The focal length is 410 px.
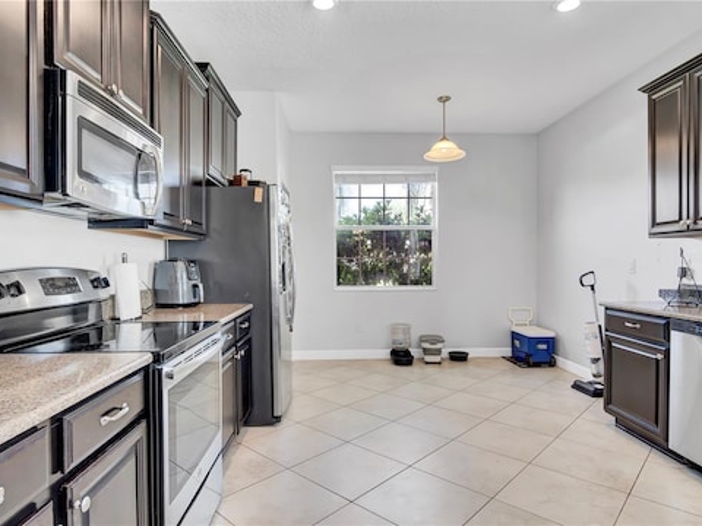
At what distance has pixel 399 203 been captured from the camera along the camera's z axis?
17.7 feet

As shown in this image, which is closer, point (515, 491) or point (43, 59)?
point (43, 59)

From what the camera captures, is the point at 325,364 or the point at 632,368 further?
the point at 325,364

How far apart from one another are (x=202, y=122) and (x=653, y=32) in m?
3.26

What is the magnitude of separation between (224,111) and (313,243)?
211 centimetres

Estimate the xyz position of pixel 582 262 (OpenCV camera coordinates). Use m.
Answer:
(2.43, -0.01, 4.33)

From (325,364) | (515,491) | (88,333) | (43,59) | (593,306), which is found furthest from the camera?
(325,364)

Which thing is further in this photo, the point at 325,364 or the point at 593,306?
the point at 325,364

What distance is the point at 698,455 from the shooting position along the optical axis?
228cm

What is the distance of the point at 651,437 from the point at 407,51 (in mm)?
3182

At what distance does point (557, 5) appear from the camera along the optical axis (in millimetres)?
2584

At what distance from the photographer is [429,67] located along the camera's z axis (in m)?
3.46

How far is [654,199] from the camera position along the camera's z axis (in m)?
3.00

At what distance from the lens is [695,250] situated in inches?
118

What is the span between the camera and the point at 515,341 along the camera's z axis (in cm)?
506

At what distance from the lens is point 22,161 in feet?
4.03

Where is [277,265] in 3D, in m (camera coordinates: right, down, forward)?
(-0.55, 0.02, 3.08)

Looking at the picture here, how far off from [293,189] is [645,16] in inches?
145

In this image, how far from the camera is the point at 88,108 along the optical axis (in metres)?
1.44

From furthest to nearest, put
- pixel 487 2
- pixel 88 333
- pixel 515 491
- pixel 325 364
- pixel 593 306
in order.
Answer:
1. pixel 325 364
2. pixel 593 306
3. pixel 487 2
4. pixel 515 491
5. pixel 88 333

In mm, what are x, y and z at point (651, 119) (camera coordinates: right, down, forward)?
(2218, -1061, 3035)

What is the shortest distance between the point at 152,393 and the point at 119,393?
0.20m

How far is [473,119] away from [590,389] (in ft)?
10.1
